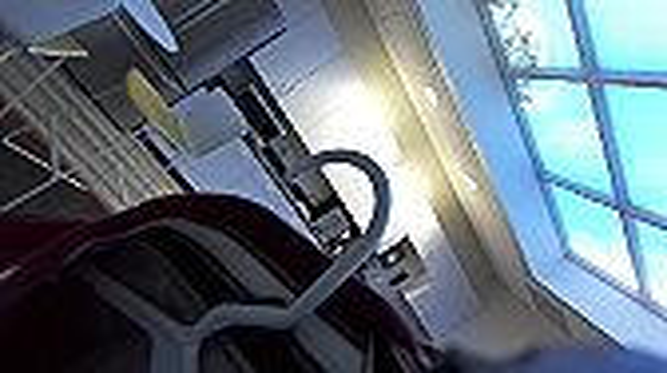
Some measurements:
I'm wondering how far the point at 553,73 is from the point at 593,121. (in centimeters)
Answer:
Roughly 51.8 centimeters
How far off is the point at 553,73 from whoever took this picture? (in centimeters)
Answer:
Roughly 289.5 centimeters
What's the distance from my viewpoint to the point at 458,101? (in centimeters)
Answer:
Roughly 335.9 centimeters
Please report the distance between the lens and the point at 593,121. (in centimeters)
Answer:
Roughly 292.4 centimeters
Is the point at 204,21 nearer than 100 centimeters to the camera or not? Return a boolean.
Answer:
False
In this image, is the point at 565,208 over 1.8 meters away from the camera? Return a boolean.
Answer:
True
